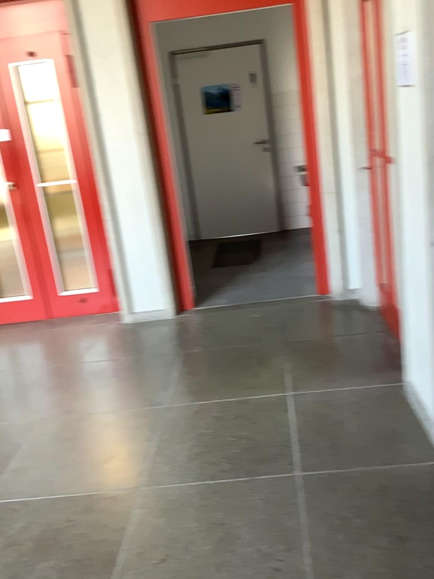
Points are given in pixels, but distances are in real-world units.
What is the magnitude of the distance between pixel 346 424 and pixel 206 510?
0.82 m

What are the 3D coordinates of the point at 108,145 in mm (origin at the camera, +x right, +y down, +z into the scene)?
(-770, -1020, 4292)

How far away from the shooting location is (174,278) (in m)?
4.58

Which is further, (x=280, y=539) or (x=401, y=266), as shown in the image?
(x=401, y=266)

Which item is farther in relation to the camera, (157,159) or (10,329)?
(10,329)

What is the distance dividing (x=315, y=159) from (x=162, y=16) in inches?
56.0

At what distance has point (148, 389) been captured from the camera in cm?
350

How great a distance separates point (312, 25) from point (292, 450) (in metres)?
2.75

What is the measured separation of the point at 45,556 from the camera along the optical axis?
7.65ft

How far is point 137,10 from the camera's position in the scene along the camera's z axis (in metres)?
4.02

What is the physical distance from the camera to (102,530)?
2419mm

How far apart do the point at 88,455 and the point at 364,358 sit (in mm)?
1619

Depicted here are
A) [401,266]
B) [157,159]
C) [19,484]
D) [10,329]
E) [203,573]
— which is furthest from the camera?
[10,329]

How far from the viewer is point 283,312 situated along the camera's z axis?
4.37 m

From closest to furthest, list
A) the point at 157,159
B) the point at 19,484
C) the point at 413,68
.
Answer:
1. the point at 413,68
2. the point at 19,484
3. the point at 157,159

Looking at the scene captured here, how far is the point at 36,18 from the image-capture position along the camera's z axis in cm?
422

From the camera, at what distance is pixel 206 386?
3.44 m

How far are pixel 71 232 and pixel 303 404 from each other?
98.0 inches

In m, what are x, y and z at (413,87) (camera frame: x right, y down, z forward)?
(0.77, -0.79, 2.32)

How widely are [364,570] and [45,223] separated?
3.55 meters

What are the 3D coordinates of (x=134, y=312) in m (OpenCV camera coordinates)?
(-0.62, 0.17, 4.62)

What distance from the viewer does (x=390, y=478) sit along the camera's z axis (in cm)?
246

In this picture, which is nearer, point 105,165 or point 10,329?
point 105,165
